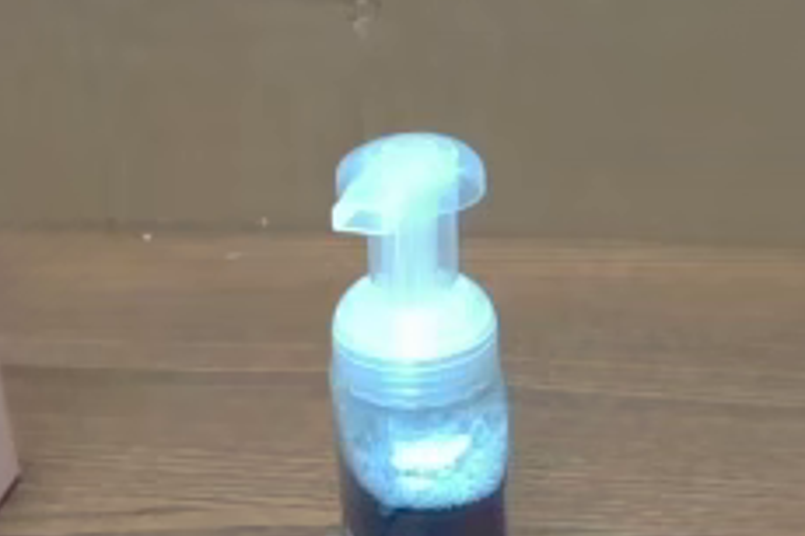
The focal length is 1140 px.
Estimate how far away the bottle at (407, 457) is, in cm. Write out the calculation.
Physical size: about 4.0 cm
Endpoints: (342, 462), (510, 451)
Size in pixels = sqrt((510 - 342)^2 + (462 - 451)^2) = 168 px
Depth = focal length * physical size / size in pixels = 1140 * 4.0 / 168 = 27.1 cm
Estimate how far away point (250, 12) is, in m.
0.595
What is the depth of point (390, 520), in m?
0.270
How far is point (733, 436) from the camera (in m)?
0.462
